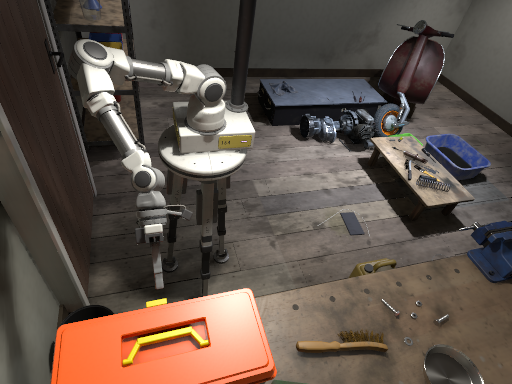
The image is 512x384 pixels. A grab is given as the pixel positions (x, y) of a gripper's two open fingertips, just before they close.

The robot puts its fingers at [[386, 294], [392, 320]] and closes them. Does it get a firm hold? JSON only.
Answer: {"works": false, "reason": "slips"}

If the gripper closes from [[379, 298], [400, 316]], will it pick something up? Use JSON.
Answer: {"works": true}

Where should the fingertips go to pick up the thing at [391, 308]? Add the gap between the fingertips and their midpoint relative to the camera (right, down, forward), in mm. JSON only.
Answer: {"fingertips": [[377, 298], [401, 316]], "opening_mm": 82, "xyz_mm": [398, 344, 989]}

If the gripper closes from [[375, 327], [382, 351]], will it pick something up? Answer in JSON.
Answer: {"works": false, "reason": "off_balance"}

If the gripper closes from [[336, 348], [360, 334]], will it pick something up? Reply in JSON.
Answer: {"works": false, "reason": "too_narrow"}

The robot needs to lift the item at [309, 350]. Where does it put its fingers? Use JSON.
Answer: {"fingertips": [[336, 329], [342, 355]]}

